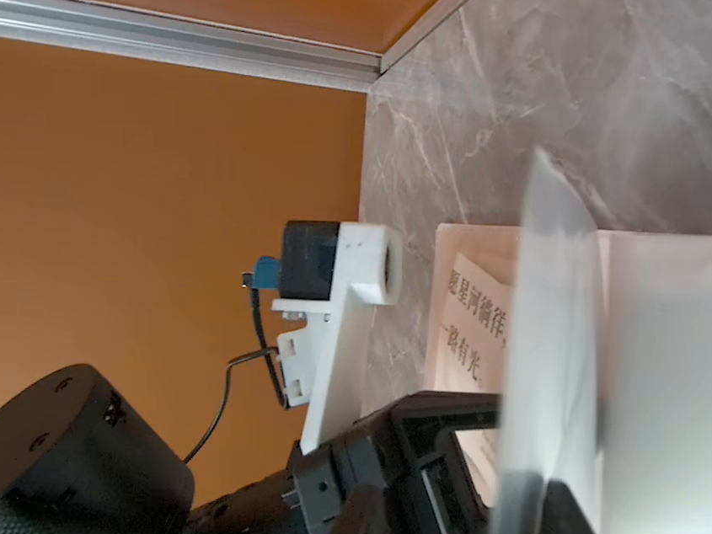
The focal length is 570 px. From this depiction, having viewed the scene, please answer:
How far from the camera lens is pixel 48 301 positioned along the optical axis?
2.284ft

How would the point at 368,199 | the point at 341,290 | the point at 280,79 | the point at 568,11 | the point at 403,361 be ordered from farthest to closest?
the point at 280,79, the point at 368,199, the point at 403,361, the point at 568,11, the point at 341,290

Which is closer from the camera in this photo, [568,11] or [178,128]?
[568,11]

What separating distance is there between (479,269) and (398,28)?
385mm

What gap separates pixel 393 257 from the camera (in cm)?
24.9

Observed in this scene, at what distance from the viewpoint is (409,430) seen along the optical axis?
0.707ft

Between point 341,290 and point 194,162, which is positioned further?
point 194,162

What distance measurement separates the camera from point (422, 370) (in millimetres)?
464

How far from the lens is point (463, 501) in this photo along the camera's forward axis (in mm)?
215

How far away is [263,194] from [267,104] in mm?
105

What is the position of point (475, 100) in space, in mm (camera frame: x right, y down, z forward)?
(85, -110, 381)

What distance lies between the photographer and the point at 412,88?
52.3 centimetres

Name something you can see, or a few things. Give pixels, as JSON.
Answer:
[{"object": "clear sleeve", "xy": [545, 360]}]

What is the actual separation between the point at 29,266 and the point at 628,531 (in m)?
0.669

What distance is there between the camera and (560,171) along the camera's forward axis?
274 millimetres

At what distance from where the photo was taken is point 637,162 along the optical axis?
0.714ft

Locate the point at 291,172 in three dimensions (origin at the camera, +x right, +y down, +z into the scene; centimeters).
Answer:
(-7.5, -11.6, 73.5)

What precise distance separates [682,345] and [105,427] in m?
0.190
